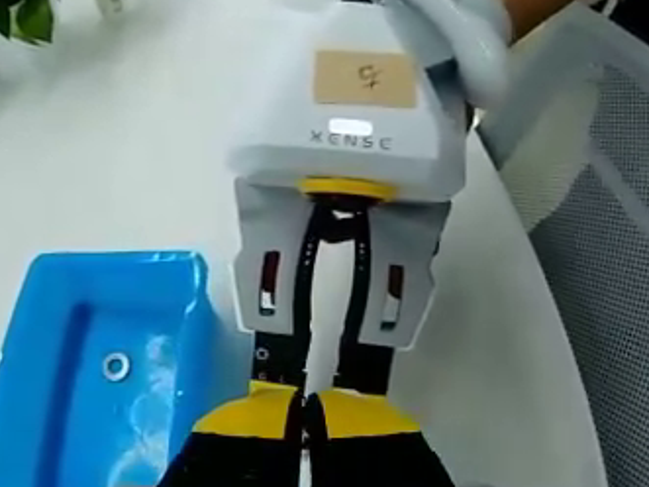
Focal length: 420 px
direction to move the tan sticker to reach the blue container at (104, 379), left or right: left
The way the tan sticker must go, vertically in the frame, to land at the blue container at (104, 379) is down.
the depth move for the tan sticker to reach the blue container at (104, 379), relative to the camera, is farther
